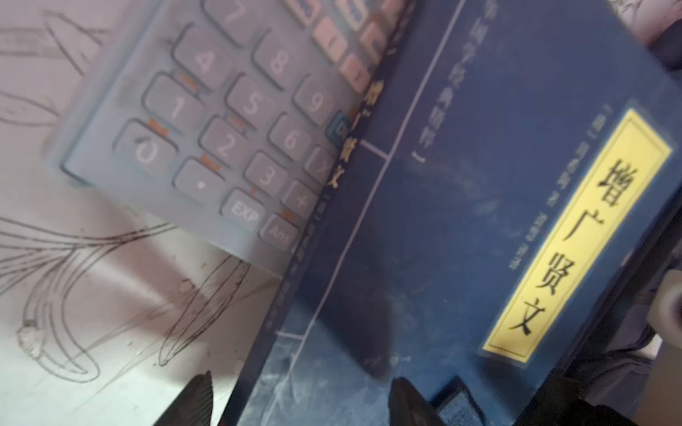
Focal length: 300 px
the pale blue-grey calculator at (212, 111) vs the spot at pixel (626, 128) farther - The spot at pixel (626, 128)
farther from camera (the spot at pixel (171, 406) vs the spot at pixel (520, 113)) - The spot at pixel (520, 113)
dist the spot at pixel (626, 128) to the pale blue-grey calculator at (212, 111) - 0.132 m
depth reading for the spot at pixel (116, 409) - 0.092 m
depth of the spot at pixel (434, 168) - 0.084 m
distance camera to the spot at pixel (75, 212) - 0.068 m
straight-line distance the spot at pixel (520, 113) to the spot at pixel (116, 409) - 0.153 m
